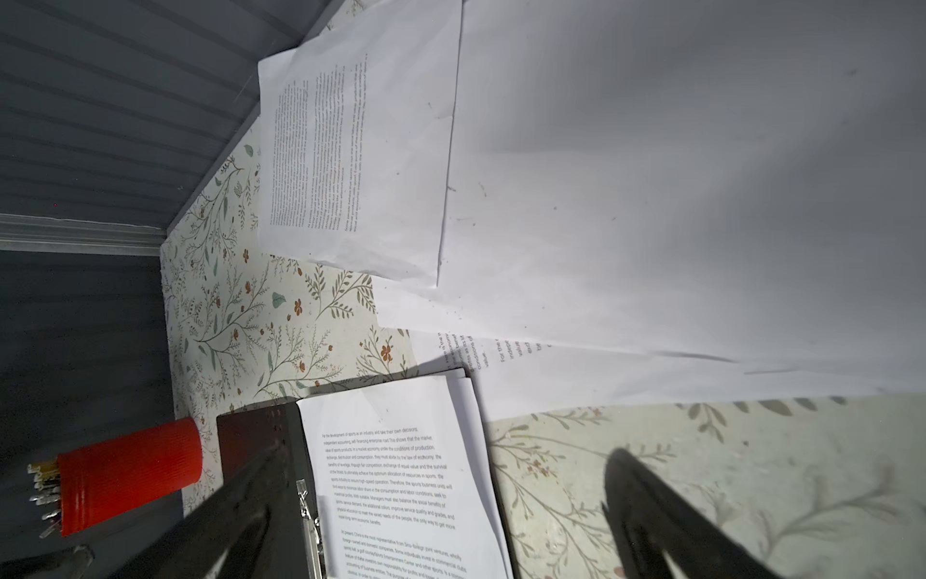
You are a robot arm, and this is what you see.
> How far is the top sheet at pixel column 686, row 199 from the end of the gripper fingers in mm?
I estimate 151 mm.
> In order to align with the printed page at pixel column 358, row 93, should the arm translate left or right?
left
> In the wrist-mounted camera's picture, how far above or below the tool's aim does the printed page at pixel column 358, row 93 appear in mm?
Looks like 98 mm up.
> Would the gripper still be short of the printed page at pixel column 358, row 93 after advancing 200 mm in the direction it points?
Yes
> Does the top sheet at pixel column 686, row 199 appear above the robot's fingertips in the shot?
Yes.
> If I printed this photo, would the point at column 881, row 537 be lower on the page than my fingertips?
Yes.
